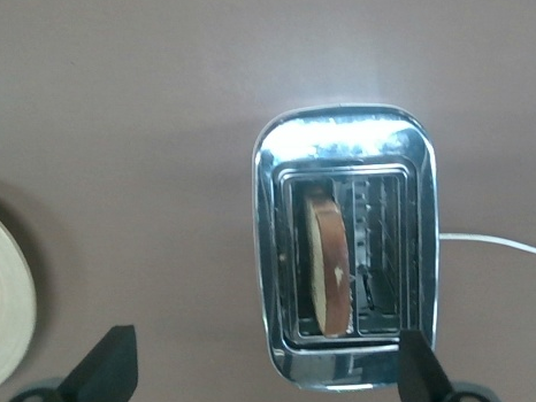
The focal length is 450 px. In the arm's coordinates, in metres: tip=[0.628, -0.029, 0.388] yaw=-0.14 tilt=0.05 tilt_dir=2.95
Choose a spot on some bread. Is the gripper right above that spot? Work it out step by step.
Bread: at (326, 227)
Where the gripper would land: (299, 218)
Error right in the picture ≈ 0.022 m
Error up in the picture ≈ 0.002 m
Picture right, in the arm's axes = (cos(yaw), sin(yaw)) = (cos(-0.14), sin(-0.14)) = (0.990, -0.140)
Picture up, in the arm's axes = (-sin(yaw), cos(yaw)) = (0.140, 0.990)
Move = error right × picture right + error up × picture up = 0.022 × (0.990, -0.140) + 0.002 × (0.140, 0.990) = (0.022, -0.001) m
Goal = tip + move = (0.628, -0.029) + (0.022, -0.001) = (0.650, -0.030) m
Length of the move = √(0.022² + (-0.001)²) = 0.022 m
Lined up (within 0.02 m)? 0.022 ≥ 0.02, so no
